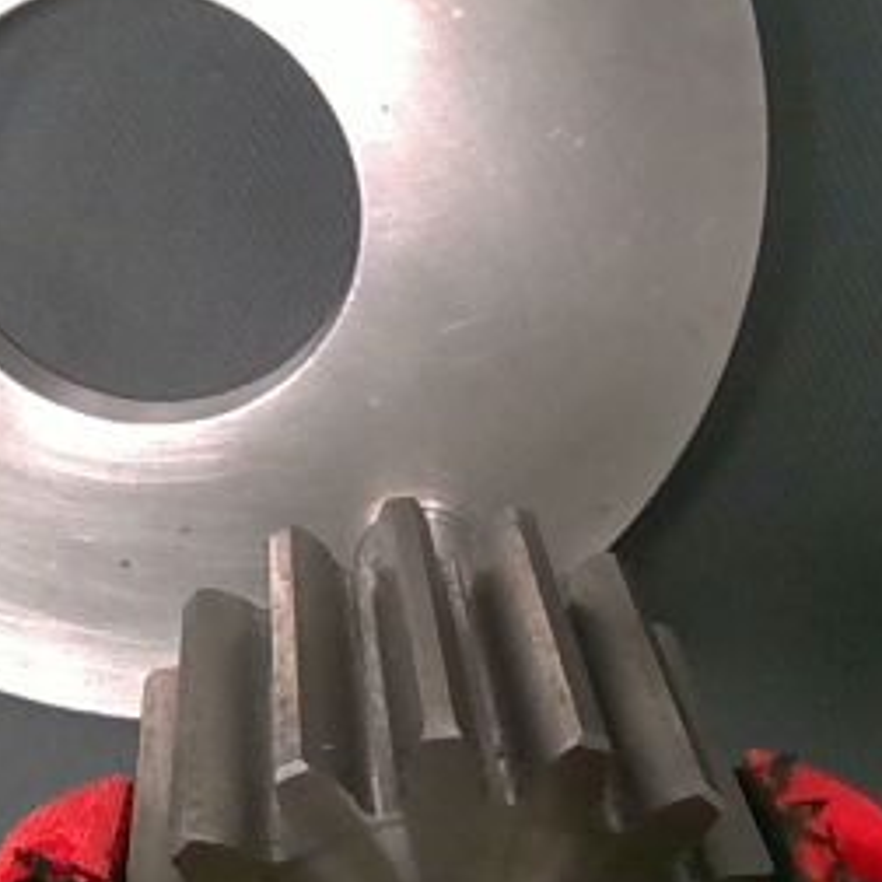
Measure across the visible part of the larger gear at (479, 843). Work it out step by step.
True span ≈ 4.0 cm
Opposite edges: (138, 812), (772, 870)
Apparent span = √((772 - 138)² + (870 - 812)²) = 637 px
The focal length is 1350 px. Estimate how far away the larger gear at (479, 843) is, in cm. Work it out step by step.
Distance from the camera = focal length × true span / apparent span = 1350 × 4.0 / 637 = 8.5 cm
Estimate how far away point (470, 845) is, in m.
0.081
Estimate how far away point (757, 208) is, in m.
0.146
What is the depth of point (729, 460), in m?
0.167
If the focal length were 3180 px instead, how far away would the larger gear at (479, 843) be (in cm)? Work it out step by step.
Distance from the camera = focal length × true span / apparent span = 3180 × 4.0 / 637 = 20.0 cm
